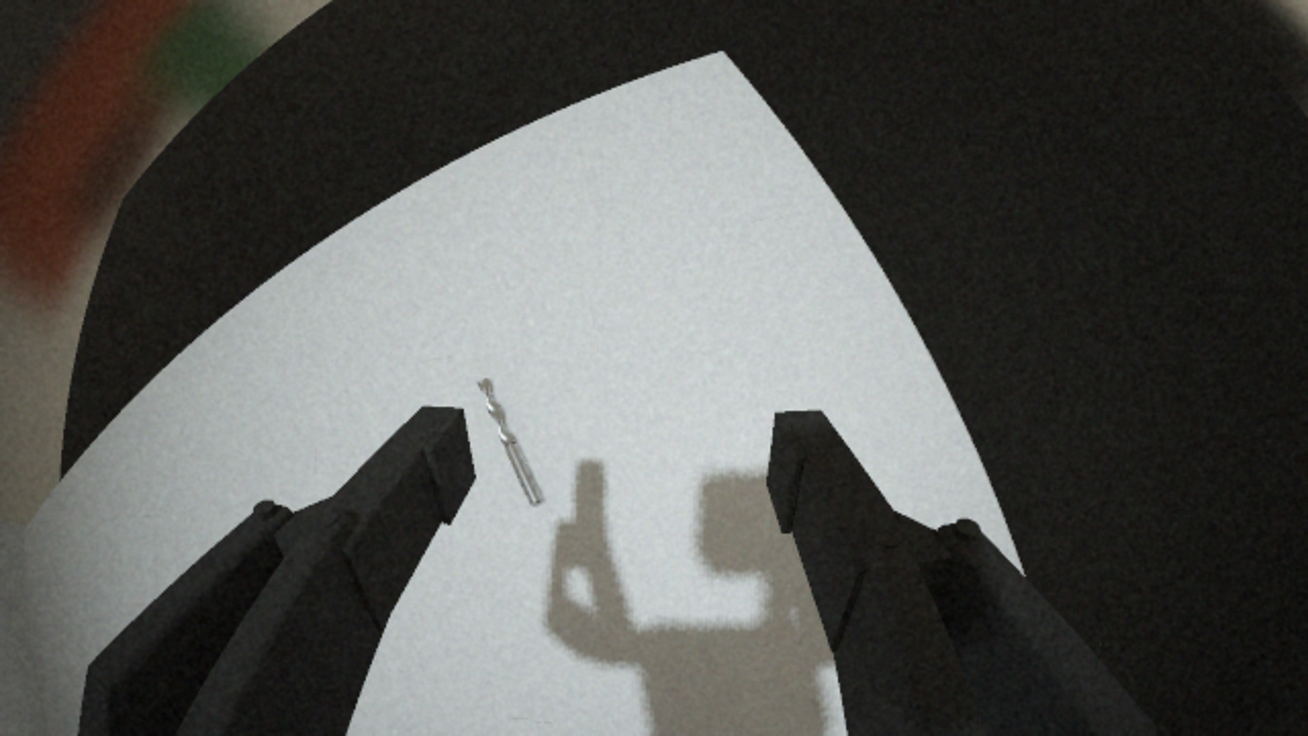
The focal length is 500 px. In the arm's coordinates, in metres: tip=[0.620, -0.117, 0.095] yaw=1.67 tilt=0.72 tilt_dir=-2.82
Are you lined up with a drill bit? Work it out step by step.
Drill bit: pixel (511, 448)
Spot straight below the gripper: (686, 491)
Gap right in the image ≈ -0.090 m
Gap up in the image ≈ 0.020 m
Image right, in the arm's axes = (cos(yaw), sin(yaw)) = (cos(1.67), sin(1.67)) = (-0.099, 0.995)
Image up, in the arm's axes = (-sin(yaw), cos(yaw)) = (-0.995, -0.099)
Move = gap right * image right + gap up * image up = -0.090 * (-0.099, 0.995) + 0.020 * (-0.995, -0.099) = (-0.011, -0.092) m
New position = tip + move = (0.620, -0.117) + (-0.011, -0.092) = (0.609, -0.209) m
Distance to move = sqrt((-0.011)^2 + (-0.092)^2) = 0.093 m
Lined up (within 0.02 m)? 0.093 >= 0.02, so no
